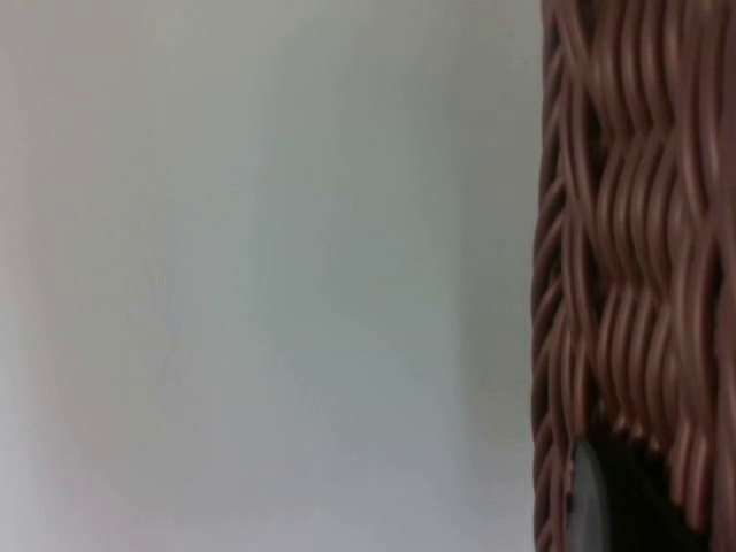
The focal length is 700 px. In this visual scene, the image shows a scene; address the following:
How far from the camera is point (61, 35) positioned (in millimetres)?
247

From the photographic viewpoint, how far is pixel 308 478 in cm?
29.3

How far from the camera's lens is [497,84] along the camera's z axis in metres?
0.325

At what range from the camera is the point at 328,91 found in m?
0.290

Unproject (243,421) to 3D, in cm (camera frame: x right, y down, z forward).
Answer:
(-5.1, 5.2, 27.9)

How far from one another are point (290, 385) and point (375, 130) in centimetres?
11.3

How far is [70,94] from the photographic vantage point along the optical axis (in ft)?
0.817

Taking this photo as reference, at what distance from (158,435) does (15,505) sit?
0.052 meters

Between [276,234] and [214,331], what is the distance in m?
0.046

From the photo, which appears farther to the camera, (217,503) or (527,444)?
(527,444)

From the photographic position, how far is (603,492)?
0.120 meters

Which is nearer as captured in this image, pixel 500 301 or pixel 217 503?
pixel 217 503

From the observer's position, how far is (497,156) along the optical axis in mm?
327

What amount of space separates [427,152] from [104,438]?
0.575ft

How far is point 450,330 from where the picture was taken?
32.0cm

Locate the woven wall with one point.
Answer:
[627,230]

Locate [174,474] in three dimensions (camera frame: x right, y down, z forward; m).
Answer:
(-0.075, 0.070, 0.269)
